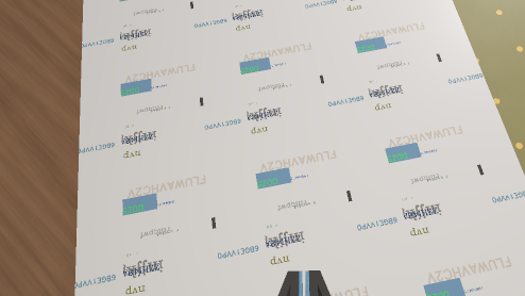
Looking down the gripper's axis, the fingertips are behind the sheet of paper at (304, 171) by 0.07 m.
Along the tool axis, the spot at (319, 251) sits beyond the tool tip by 0.05 m.
